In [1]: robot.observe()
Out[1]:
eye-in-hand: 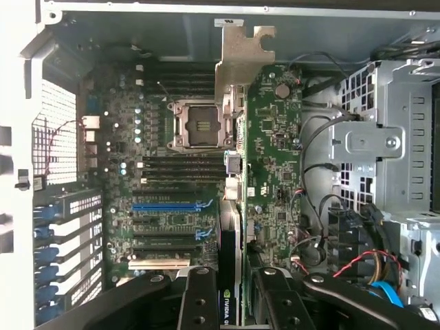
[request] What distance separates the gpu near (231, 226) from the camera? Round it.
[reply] 6 in.
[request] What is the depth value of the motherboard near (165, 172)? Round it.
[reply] 15 in.
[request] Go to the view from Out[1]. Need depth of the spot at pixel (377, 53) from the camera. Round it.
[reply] 13 in.
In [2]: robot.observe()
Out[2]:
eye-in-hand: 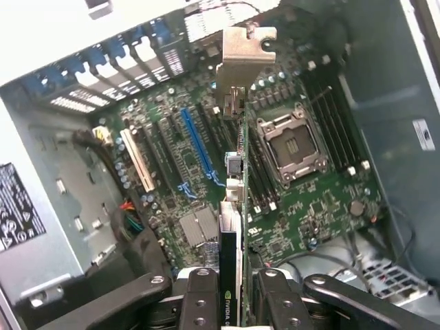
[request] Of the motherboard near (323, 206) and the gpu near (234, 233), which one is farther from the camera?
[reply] The motherboard.
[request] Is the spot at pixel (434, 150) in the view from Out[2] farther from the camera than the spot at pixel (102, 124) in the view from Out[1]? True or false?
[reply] False.
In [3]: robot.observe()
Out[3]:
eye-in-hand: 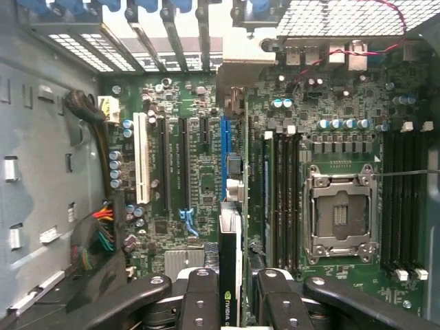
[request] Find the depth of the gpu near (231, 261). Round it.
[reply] 5 in.
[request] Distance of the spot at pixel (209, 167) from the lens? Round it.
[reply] 11 in.
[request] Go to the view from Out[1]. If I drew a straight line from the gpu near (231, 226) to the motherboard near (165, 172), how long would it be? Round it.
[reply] 10 in.
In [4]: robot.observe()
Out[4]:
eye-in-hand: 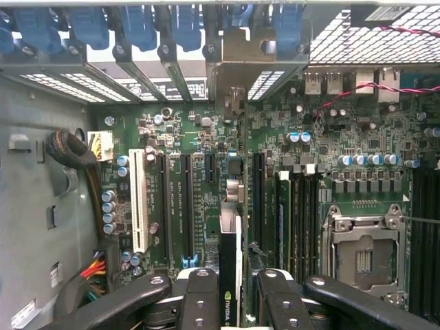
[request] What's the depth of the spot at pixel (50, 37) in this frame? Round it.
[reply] 4 in.
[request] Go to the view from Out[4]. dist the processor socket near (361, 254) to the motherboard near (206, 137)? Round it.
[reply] 7 in.
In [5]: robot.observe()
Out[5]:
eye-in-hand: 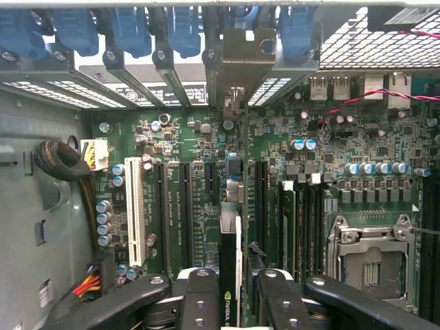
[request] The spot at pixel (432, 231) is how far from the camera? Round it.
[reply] 8 in.
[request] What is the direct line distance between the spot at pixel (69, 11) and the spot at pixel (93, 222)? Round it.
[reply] 7 in.
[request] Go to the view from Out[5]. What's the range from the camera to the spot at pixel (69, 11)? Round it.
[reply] 4 in.
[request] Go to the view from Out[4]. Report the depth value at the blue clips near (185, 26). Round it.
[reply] 4 in.
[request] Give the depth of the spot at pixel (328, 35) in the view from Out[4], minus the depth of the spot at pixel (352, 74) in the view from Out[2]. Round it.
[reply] -8 in.
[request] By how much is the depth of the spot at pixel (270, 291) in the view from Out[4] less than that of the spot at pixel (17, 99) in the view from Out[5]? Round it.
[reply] 2 in.
